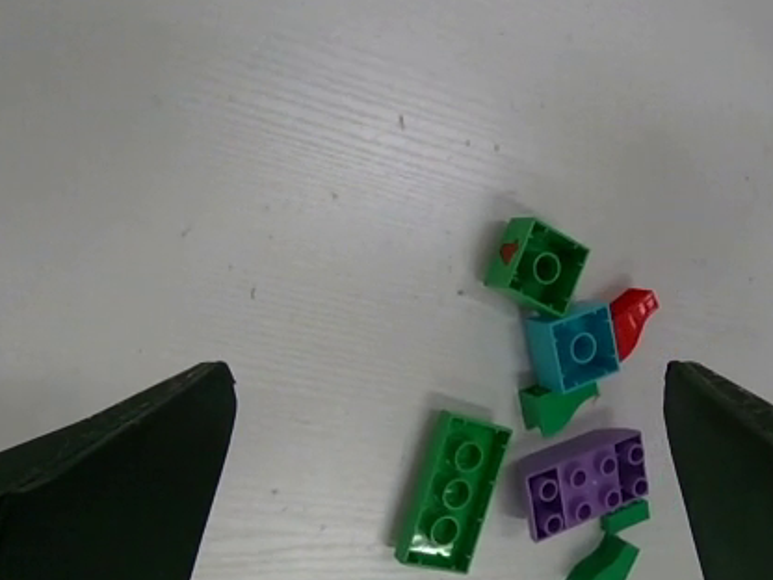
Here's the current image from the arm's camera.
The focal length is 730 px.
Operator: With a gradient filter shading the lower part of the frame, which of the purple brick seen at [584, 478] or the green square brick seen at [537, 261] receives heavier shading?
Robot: The purple brick.
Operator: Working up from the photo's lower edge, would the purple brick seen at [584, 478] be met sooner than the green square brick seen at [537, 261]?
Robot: Yes.
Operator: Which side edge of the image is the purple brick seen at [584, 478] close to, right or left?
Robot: Right.
